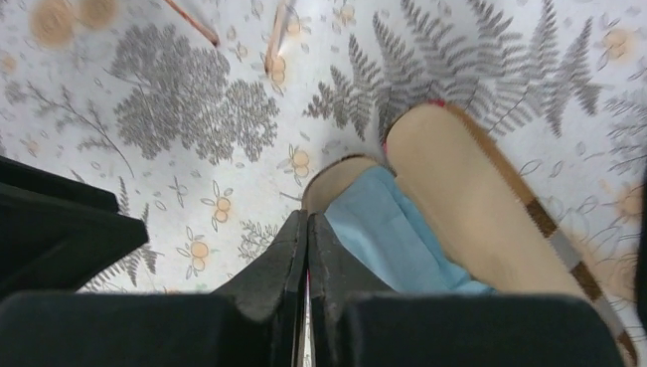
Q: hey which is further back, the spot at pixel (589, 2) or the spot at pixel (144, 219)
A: spot at pixel (144, 219)
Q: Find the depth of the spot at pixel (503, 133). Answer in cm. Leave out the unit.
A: 23.6
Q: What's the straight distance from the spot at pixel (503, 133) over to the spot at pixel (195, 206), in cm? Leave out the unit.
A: 19.5
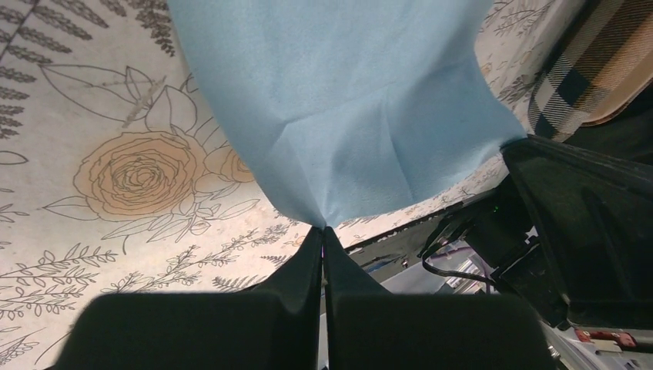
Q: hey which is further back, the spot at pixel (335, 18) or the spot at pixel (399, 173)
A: spot at pixel (399, 173)
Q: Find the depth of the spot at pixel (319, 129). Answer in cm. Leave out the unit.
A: 14.3
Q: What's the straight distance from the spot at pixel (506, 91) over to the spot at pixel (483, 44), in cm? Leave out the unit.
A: 7.5
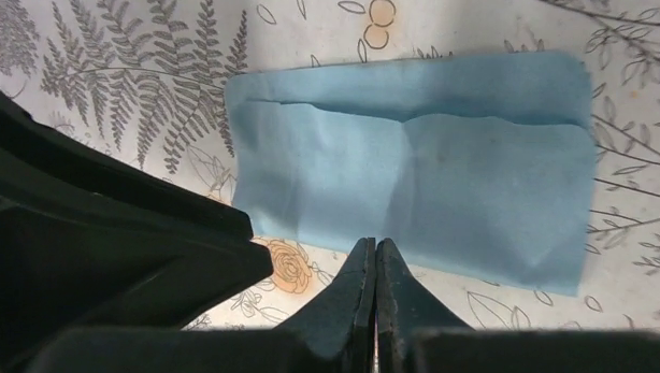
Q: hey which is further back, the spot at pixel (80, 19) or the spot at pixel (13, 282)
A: spot at pixel (80, 19)
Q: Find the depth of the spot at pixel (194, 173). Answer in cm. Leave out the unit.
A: 22.8
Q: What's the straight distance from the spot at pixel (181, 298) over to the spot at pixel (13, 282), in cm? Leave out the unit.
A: 4.4
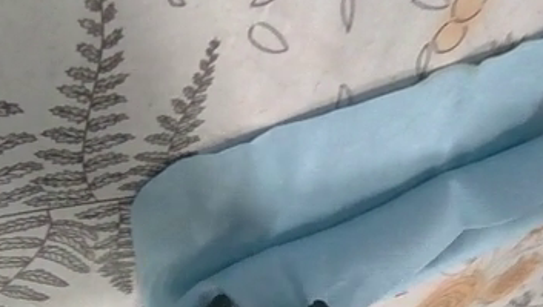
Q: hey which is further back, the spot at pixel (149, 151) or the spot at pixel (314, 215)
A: spot at pixel (314, 215)
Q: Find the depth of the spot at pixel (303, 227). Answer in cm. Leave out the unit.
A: 15.9
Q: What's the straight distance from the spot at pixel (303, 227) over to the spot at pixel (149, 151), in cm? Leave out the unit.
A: 5.3
